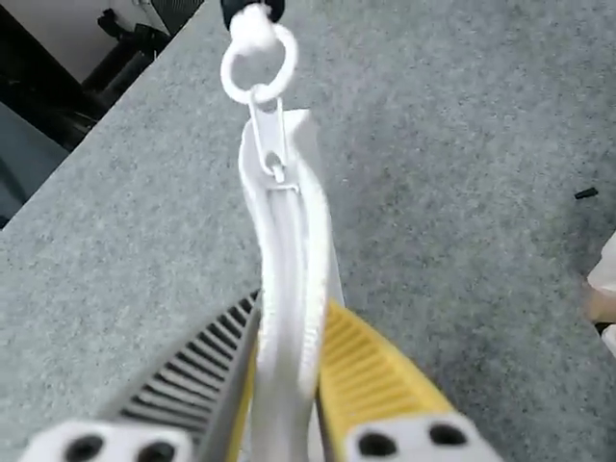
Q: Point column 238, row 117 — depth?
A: 44.7 cm
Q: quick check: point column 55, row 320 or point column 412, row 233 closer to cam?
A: point column 412, row 233
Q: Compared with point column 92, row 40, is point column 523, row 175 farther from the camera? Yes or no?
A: no
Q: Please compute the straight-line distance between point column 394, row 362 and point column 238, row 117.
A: 38.5 cm
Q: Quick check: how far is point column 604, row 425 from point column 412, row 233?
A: 16.6 cm
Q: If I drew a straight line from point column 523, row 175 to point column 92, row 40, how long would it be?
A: 159.8 cm
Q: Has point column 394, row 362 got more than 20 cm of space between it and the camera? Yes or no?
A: no
